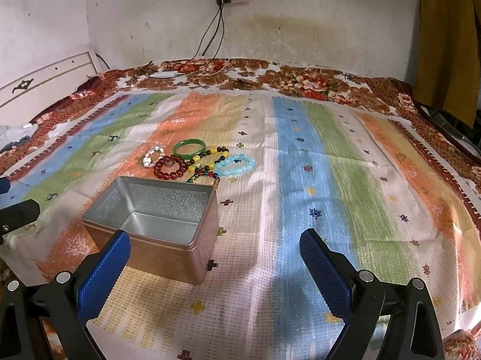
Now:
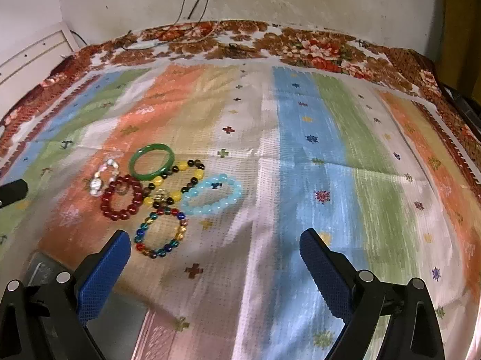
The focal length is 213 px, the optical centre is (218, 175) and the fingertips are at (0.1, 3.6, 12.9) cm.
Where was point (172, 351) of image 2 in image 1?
[214, 248]
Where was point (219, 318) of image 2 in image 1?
[247, 223]
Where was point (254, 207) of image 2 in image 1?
[263, 172]
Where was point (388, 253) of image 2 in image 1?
[359, 201]
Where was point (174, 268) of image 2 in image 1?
[213, 201]
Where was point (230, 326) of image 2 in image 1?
[255, 227]
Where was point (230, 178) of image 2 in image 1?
[246, 157]
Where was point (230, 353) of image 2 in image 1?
[257, 242]
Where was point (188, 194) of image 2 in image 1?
[219, 164]
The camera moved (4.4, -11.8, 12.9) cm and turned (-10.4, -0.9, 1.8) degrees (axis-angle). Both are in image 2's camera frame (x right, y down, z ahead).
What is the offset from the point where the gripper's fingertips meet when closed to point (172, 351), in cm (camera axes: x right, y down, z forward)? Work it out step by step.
Match in image 1: (214, 248)
Lens distortion: too large to triangulate
Depth by eye ≈ 14.1 cm
Right of the camera ≈ -4.2 cm
Down from the camera ≈ 16.1 cm
Offset = (right, down, depth) - fingertips = (-4.2, 16.1, 14.1) - (0.1, 3.6, 12.9) = (-4.3, 12.5, 1.2) cm
Between the fingers? no
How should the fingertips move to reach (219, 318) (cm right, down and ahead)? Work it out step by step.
Match in image 1: (247, 223)
Lens distortion: too large to triangulate
Depth by eye ≈ 16.4 cm
Right of the camera ≈ 0.1 cm
Down from the camera ≈ 13.2 cm
Offset = (right, down, depth) - fingertips = (0.1, 13.2, 16.4) - (0.1, 3.6, 12.9) = (0.0, 9.6, 3.5) cm
Between the fingers? no
